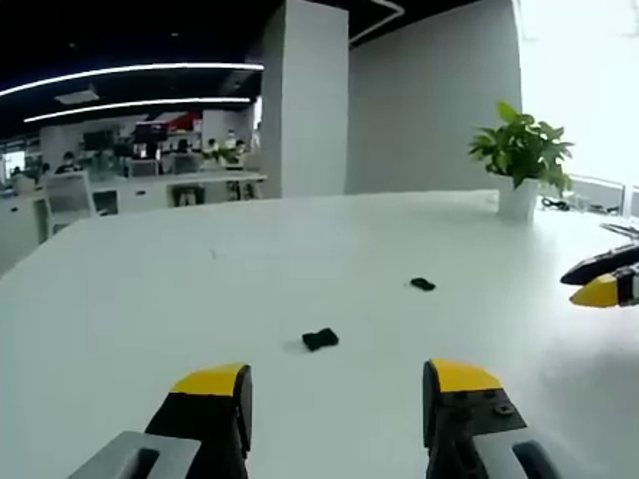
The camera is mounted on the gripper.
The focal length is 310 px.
(1) Tell me: the white pillar at column 307, row 101 or the white table at column 141, row 295, which is nearer the camera? Reply in plain English.
Solution: The white table, it seems.
(2) If I'm looking through this camera, how far away is the surface at column 336, row 357? Reply in plain English.
Solution: About 0.24 metres from the camera.
(3) How far off is the surface at column 167, row 117 from whoever took this picture? Reply in plain English.
Solution: Close to 4.81 metres.
(4) What's the 3D distance the white pillar at column 307, row 101 to the white table at column 141, row 295? Reply in plain English.
Solution: It's about 2.71 metres.
(5) I want the one farther from the camera, the surface at column 170, row 138 or the potted plant at column 523, row 151. Reply in plain English.
Solution: Looks like the surface at column 170, row 138.
(6) Please tell me the depth of the surface at column 412, row 469 as seen from the camera. Reply in plain English.
Solution: The camera is 0.13 metres from the surface at column 412, row 469.
